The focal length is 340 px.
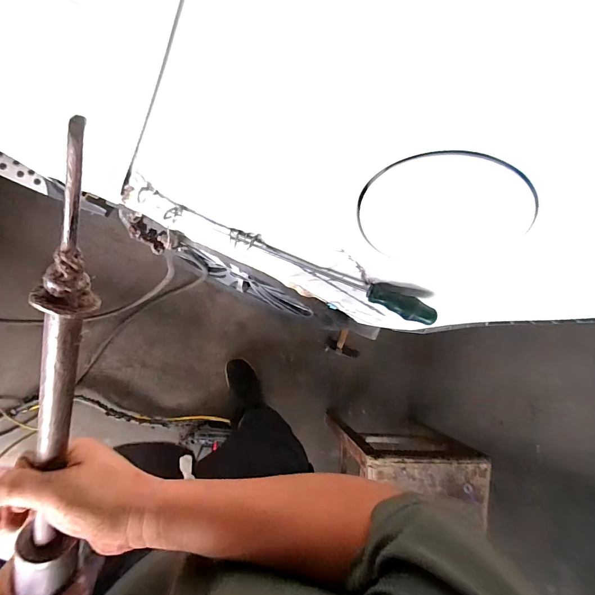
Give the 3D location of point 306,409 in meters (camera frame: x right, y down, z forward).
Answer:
(0.035, 0.456, 1.375)

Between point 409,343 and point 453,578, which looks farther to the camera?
point 409,343

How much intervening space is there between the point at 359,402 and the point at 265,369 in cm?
44.2

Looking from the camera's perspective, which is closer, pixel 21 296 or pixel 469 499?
pixel 469 499

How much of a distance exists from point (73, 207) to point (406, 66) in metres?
0.478

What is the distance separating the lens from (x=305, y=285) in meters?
0.577

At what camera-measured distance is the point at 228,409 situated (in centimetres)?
127.2

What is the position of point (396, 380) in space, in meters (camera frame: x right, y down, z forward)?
(0.437, 0.365, 1.487)

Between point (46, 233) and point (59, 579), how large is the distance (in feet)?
4.320

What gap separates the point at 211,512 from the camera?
0.934ft

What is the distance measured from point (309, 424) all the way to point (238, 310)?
1.789 ft

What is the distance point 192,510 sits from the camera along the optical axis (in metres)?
0.281

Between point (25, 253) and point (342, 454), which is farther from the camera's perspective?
point (25, 253)

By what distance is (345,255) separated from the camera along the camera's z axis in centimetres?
42.9

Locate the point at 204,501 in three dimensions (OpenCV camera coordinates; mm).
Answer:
(-78, 173, 287)

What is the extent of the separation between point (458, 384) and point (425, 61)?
152.4cm

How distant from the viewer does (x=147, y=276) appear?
1417mm

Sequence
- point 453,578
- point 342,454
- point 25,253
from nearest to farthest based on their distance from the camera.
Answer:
1. point 453,578
2. point 342,454
3. point 25,253

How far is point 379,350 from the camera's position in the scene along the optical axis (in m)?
1.491

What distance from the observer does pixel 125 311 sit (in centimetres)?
128.0

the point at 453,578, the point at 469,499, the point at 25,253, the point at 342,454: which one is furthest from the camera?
the point at 25,253

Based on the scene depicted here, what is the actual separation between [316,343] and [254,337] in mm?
262

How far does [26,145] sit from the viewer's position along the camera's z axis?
3.403 ft
